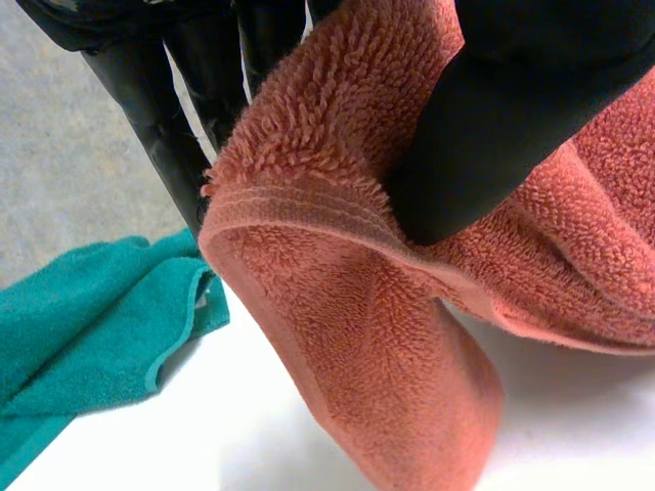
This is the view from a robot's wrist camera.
The point at (98,366) or the point at (606,390), farther from camera? Answer in JSON.
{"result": "point at (98,366)"}
If I'm looking through this camera, how far away is the point at (98,419)? Use millimeters. Answer in JSON.
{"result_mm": 307}
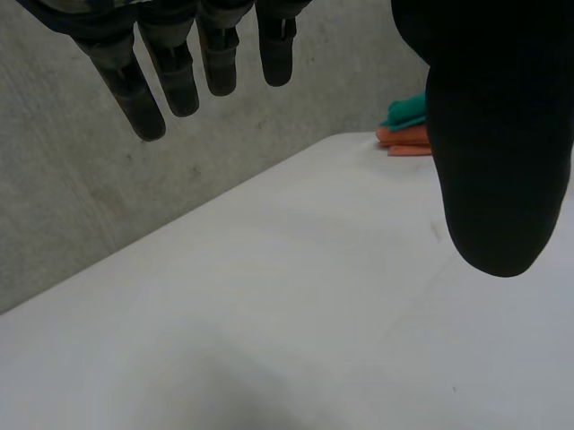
The point at (234,393) or the point at (44,404), farther from camera? Answer in JSON.
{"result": "point at (44,404)"}
If I'm looking through this camera, how far away is the point at (315,170)? Use millimeters. Answer in JSON.
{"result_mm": 744}
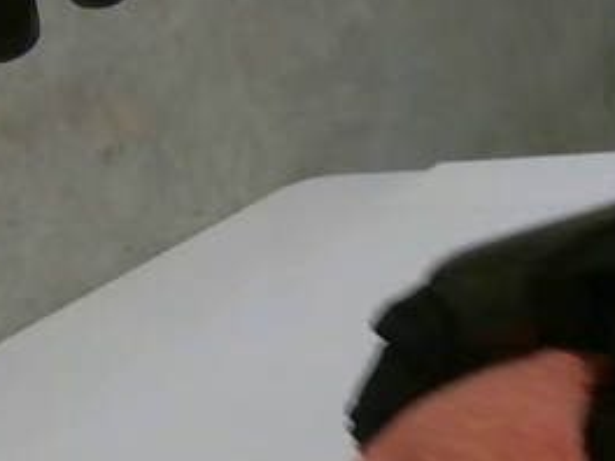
The point at (420,24) or the point at (180,380), farther from camera? Answer in JSON.
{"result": "point at (420,24)"}
If I'm looking through this camera, how far away is the point at (478,175)? Use millimeters. Answer in JSON.
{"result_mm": 833}
